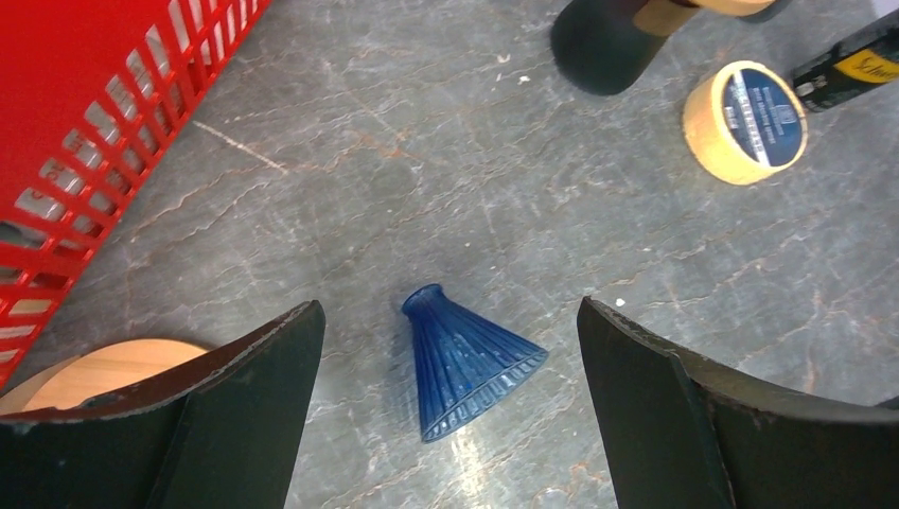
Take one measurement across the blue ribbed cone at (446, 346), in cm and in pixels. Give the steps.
Physical size ≈ 8.7 cm
Endpoints: (408, 297), (492, 405)
Size in the image = √((492 - 408)² + (405 - 297)²) = 137 px
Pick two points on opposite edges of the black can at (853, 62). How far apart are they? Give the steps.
Physical size ≈ 5.4 cm
Endpoints: (841, 40), (869, 90)
Size in the image = √((869 - 841)² + (90 - 40)²) = 57 px
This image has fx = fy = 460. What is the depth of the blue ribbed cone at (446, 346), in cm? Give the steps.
Distance = focal length × physical size / size in the image = 460 × 8.7 / 137 = 29.2 cm
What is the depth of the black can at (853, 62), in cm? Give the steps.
Distance = focal length × physical size / size in the image = 460 × 5.4 / 57 = 43.6 cm
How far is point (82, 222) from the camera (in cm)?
24.0
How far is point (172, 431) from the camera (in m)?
0.07
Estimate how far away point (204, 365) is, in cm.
9.1
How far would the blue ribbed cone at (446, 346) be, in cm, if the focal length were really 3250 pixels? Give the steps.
Distance = focal length × physical size / size in the image = 3250 × 8.7 / 137 = 206.4 cm
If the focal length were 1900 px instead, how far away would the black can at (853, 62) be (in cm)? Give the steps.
Distance = focal length × physical size / size in the image = 1900 × 5.4 / 57 = 180.0 cm
